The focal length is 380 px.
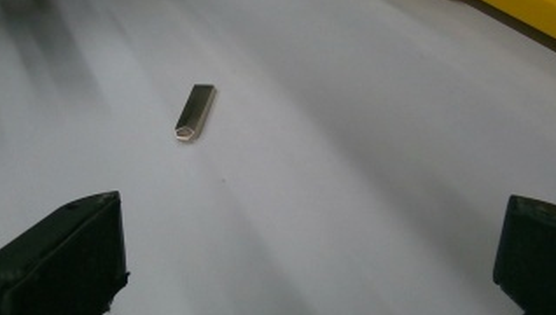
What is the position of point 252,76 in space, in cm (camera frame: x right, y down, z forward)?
(-1.5, -4.6, 22.0)

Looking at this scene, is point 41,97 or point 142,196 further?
point 41,97

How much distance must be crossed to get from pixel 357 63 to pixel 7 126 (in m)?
0.21

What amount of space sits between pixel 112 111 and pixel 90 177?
46 millimetres

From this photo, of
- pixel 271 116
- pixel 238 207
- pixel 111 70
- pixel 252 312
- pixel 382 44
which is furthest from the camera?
pixel 111 70

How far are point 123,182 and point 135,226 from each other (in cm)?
2.7

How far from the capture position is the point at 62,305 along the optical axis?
0.204 feet

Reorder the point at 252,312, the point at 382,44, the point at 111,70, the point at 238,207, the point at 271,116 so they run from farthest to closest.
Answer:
the point at 111,70 → the point at 382,44 → the point at 271,116 → the point at 238,207 → the point at 252,312

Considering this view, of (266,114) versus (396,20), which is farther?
(396,20)

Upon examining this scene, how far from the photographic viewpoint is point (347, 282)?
144 millimetres

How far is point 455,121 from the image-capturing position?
18.3 centimetres

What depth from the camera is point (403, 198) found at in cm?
16.2

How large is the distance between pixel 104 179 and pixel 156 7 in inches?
5.82

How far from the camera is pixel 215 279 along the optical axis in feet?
0.50

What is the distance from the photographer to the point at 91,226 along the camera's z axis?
0.233 ft

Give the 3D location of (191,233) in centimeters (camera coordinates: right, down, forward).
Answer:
(-3.8, 3.3, 16.5)

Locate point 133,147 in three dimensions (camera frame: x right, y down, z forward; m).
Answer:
(-0.076, -0.005, 0.200)

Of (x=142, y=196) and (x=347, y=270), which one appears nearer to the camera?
(x=347, y=270)

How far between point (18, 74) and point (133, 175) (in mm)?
137

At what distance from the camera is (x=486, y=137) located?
0.17m

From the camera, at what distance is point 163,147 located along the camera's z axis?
0.20 metres

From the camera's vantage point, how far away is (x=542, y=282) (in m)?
0.08

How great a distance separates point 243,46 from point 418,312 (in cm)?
17.6
